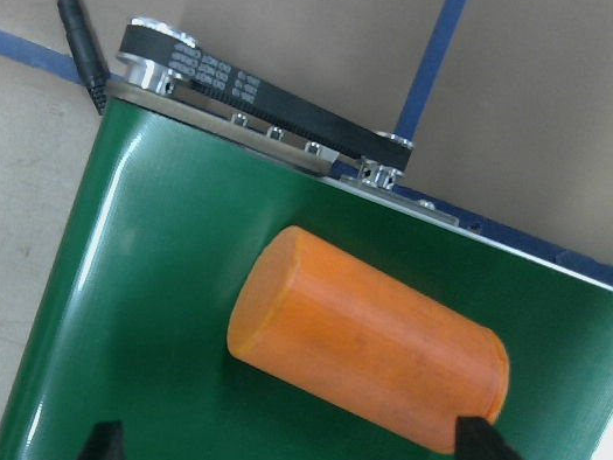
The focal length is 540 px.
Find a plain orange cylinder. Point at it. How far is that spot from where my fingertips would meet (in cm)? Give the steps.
Where the fingertips would meet: at (284, 430), depth ~ 16.0 cm
Plain orange cylinder: at (324, 321), depth ~ 15.7 cm
Forward = object depth - fingertip depth = 15.7 - 16.0 = -0.3 cm
Right of the fingertips ~ 1.1 cm
Down from the fingertips ~ -3.3 cm
Total distance = sqrt(forward**2 + right**2 + down**2) = sqrt((-0.3)**2 + 1.1**2 + (-3.3)**2) = 3.5 cm
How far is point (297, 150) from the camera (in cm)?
19.0
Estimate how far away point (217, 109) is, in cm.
19.5
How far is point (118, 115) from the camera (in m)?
0.18
